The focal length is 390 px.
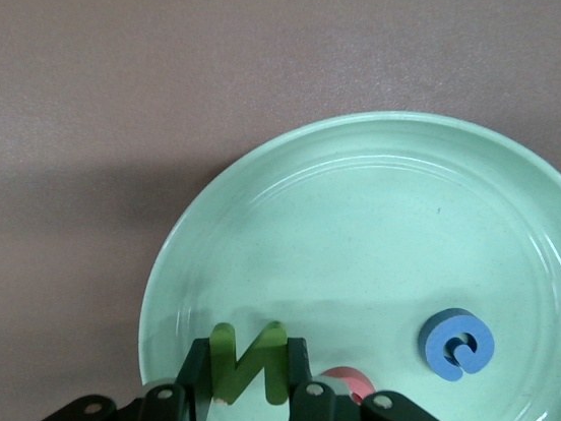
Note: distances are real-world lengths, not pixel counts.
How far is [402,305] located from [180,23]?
157 millimetres

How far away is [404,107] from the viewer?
170 mm

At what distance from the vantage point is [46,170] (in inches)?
6.81

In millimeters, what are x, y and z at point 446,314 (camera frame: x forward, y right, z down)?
(179, 76, 47)

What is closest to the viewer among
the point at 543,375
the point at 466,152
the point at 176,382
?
the point at 176,382

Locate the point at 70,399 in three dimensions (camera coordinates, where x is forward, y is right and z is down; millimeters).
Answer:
(192, -105, 94)

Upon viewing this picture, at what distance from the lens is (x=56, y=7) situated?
0.531ft

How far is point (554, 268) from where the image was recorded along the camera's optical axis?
17.0 centimetres

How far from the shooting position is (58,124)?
170 mm

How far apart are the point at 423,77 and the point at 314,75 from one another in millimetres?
46

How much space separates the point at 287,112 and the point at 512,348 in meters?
0.151

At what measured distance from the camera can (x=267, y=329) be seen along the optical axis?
0.481 ft

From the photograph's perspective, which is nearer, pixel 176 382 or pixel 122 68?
pixel 176 382

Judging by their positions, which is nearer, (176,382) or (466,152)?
(176,382)

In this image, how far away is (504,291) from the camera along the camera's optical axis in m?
0.179

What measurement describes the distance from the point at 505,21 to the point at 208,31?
12.3 centimetres

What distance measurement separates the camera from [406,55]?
16.6cm
